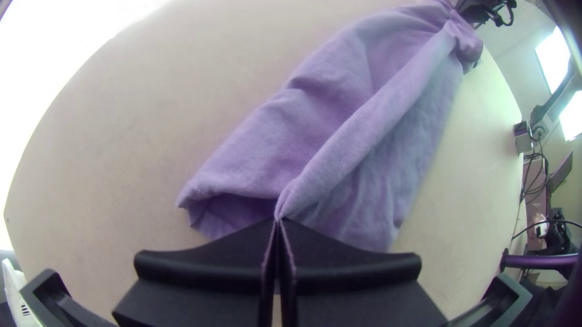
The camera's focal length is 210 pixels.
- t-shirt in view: yep
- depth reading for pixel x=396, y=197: 151 millimetres
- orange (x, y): no orange in view
